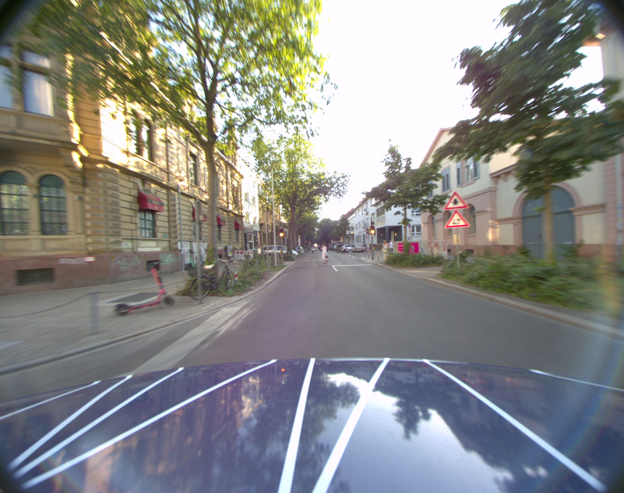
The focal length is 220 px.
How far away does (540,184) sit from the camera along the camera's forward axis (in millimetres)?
6728

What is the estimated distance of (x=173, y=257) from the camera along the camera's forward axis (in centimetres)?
1288

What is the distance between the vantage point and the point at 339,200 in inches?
972

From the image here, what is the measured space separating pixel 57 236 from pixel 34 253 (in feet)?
2.71

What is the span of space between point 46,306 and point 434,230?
2546 cm

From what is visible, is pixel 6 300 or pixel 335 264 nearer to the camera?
pixel 6 300

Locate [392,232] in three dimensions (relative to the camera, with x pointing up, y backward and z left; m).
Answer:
(2.99, -39.31, -14.13)

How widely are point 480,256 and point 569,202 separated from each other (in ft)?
18.3

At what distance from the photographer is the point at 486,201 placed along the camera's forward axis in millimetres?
14472

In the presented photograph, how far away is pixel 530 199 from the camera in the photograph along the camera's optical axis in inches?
228

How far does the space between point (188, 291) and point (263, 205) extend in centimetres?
3135

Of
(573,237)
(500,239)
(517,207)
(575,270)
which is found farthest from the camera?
(500,239)

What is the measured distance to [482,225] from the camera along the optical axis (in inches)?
587

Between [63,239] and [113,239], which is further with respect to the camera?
[113,239]

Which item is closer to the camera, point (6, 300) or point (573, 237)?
point (6, 300)

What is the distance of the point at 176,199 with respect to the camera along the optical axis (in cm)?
1369

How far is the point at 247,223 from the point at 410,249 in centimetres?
2012

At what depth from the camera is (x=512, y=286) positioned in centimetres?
576

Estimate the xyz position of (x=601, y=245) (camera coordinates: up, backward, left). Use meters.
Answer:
(0.15, -9.10, -11.97)

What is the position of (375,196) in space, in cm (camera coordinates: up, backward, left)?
(340, -1432, -408)

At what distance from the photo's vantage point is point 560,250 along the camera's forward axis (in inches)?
416

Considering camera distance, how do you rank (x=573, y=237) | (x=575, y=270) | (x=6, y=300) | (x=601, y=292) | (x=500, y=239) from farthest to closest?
(x=500, y=239) > (x=573, y=237) > (x=6, y=300) > (x=575, y=270) > (x=601, y=292)

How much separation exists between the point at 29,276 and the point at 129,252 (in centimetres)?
294
